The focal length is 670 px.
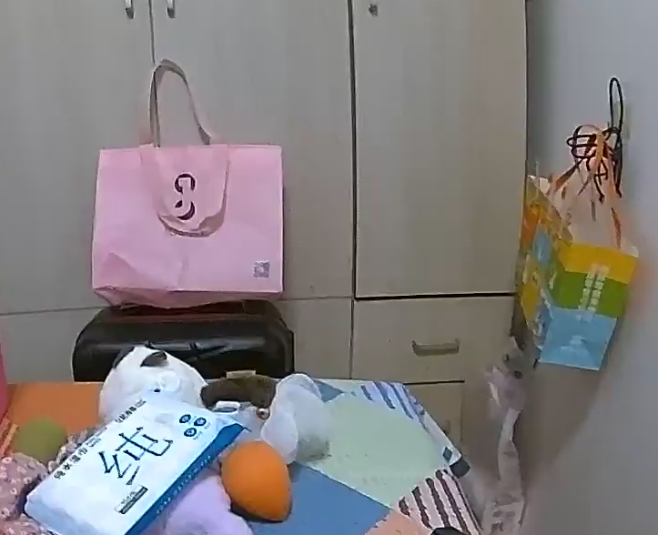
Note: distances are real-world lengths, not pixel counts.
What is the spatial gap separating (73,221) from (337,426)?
823 mm

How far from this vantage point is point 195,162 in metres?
1.119

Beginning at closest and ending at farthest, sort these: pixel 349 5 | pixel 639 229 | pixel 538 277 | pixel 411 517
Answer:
pixel 411 517
pixel 639 229
pixel 538 277
pixel 349 5

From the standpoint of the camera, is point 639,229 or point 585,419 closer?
point 639,229

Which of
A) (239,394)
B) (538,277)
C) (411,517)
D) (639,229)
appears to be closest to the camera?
(411,517)

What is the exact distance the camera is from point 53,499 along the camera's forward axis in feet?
1.140

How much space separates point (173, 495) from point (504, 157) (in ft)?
3.546

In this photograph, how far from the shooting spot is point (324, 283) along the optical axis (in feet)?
4.238

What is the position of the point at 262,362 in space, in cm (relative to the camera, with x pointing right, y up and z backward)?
(-10.5, -15.1, -106.7)

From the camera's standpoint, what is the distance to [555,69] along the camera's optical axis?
1.196 m

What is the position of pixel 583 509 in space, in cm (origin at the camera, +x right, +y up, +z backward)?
(43.7, -37.7, -102.0)

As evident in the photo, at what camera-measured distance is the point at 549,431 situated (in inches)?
47.67

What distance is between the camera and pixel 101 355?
3.379 ft

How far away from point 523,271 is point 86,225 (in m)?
0.768

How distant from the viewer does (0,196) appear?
1.139m

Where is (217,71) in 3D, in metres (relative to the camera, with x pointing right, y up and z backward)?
(-0.184, 0.351, -1.158)

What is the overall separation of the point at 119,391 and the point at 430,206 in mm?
923

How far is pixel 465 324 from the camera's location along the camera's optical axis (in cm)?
137.1

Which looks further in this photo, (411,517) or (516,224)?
(516,224)

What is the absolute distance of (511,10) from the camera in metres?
1.215

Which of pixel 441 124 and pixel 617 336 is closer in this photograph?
pixel 617 336

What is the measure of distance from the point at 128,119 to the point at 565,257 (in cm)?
75.6

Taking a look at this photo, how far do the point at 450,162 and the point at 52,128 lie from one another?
0.731 m
